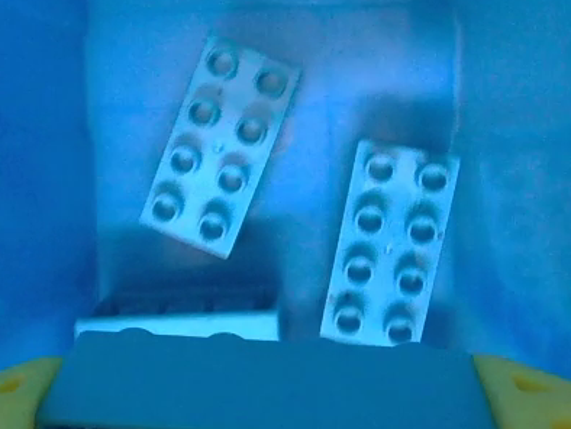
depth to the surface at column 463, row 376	8 centimetres
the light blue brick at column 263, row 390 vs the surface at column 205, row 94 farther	The surface at column 205, row 94
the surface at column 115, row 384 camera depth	8 centimetres
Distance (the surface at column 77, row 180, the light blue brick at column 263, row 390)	13 centimetres
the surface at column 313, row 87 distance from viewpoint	19 centimetres
